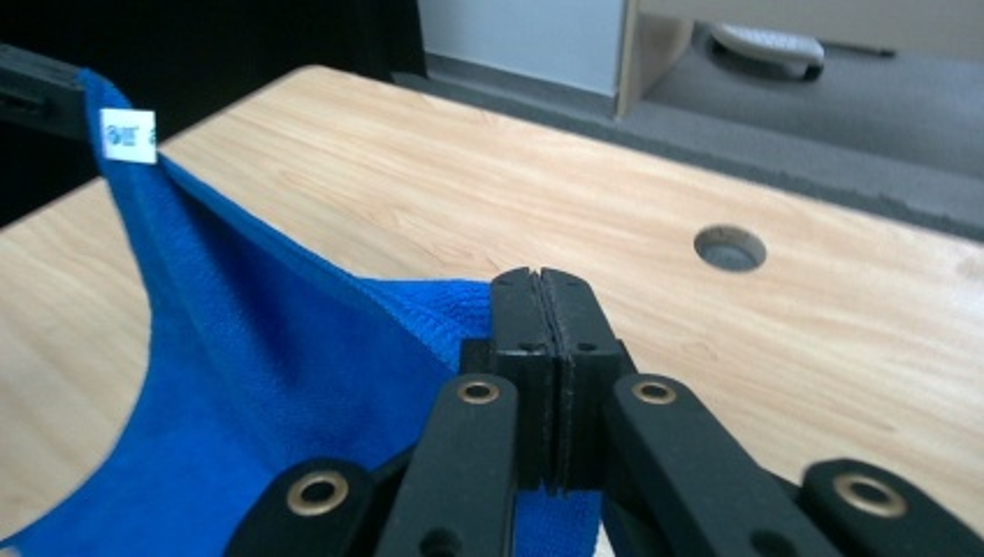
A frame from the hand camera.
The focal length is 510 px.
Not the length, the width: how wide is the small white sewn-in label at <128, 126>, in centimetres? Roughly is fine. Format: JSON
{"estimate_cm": 2}
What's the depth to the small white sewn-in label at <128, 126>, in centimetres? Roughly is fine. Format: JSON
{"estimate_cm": 20}
